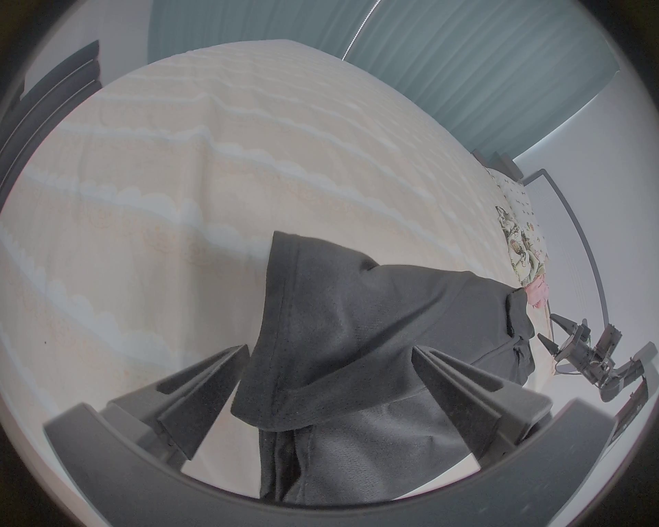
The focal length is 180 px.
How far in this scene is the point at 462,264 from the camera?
205mm

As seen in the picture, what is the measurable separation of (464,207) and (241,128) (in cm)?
39.7

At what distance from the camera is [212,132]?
11.6cm

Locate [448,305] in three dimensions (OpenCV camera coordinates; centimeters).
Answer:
(11.5, 4.0, 14.9)

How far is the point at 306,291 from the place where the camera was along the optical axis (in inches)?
3.89

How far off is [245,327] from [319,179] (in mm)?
126

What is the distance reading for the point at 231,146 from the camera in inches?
4.70

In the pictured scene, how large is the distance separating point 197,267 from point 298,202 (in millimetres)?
81

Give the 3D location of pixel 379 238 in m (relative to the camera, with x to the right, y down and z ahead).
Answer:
(0.044, -0.022, 0.149)

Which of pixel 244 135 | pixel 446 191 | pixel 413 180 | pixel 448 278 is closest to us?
pixel 244 135

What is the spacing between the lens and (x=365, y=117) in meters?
0.25

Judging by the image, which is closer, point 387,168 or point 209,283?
point 209,283

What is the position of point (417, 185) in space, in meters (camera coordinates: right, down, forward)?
(0.127, -0.112, 0.226)

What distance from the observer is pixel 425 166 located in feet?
0.91

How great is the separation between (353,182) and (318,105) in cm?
16.3

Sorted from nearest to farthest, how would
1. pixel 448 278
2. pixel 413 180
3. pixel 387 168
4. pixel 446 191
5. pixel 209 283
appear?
pixel 209 283 → pixel 448 278 → pixel 387 168 → pixel 413 180 → pixel 446 191

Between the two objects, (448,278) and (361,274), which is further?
(448,278)

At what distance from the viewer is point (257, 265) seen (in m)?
0.10

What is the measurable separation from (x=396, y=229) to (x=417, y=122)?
574 mm

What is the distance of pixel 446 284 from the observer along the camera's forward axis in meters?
0.16

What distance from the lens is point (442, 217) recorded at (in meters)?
0.23

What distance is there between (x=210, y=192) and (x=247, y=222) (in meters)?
0.04
